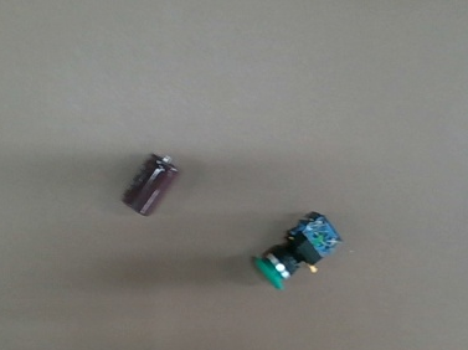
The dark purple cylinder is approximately 1.1 inches in width.
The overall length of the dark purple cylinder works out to 2.2 inches.
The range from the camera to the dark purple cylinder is 16.8 inches.
